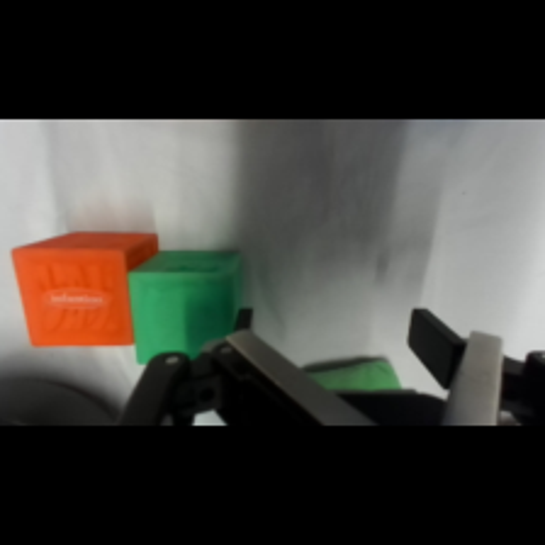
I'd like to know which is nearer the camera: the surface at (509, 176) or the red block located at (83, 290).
red block located at (83, 290)

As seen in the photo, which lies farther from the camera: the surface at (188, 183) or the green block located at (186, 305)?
surface at (188, 183)

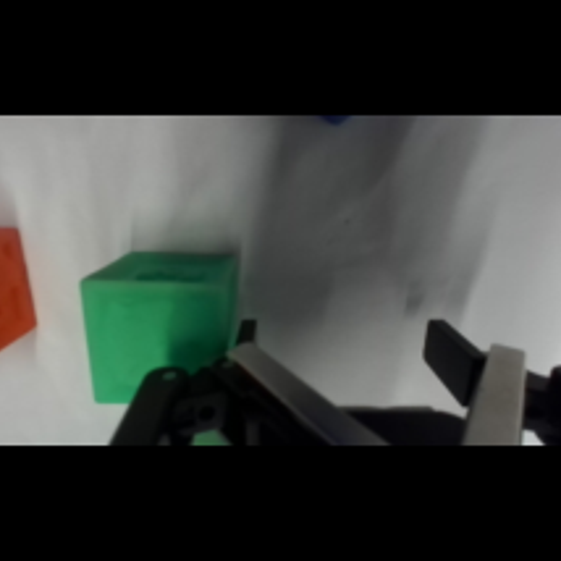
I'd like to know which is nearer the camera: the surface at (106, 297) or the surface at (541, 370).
surface at (106, 297)

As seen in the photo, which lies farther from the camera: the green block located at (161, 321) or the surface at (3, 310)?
surface at (3, 310)

